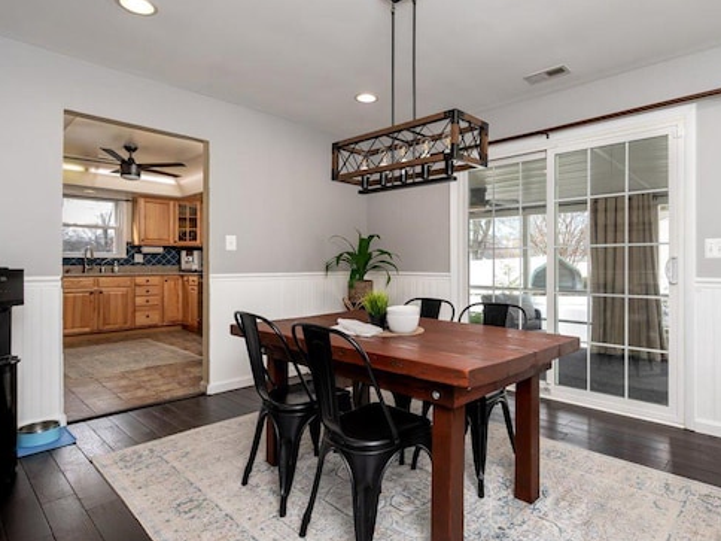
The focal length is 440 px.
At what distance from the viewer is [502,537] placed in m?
1.80

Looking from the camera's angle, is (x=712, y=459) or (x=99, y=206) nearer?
(x=712, y=459)

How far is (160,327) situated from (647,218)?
280 inches

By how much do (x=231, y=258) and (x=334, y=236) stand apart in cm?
127

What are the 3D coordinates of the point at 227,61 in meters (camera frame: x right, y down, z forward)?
(-0.95, -1.51, 3.28)

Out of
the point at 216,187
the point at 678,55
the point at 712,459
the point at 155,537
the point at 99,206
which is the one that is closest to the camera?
the point at 155,537

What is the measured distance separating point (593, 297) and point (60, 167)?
159 inches

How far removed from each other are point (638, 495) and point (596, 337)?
59.5 inches

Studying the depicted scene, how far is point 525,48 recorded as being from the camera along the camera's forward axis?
112 inches

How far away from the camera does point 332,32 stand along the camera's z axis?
109 inches

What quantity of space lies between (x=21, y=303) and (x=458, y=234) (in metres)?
3.33

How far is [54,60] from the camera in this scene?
10.7 ft

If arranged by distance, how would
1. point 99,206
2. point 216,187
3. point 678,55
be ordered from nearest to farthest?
point 678,55 → point 216,187 → point 99,206

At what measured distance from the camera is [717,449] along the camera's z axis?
100 inches

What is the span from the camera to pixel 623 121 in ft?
10.3

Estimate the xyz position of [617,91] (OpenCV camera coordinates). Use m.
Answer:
(1.98, -1.37, 3.18)

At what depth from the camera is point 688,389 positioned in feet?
9.37

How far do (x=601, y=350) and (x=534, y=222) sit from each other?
1.20 metres

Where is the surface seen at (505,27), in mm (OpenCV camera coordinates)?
(897, -1490, 2605)

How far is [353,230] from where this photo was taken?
524cm

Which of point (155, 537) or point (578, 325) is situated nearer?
point (155, 537)

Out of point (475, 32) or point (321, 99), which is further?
point (321, 99)

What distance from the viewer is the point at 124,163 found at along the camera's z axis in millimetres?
5865
